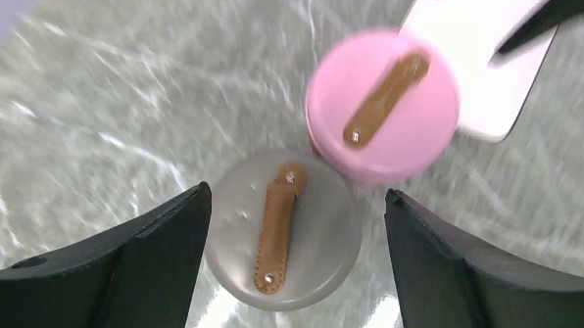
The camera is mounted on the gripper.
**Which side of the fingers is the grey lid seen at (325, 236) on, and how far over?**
14 mm to the right

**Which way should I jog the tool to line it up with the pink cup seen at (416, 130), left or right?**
Right

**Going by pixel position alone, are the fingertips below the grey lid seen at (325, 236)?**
No

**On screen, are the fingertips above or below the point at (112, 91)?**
Below

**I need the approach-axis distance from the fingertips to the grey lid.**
33 mm

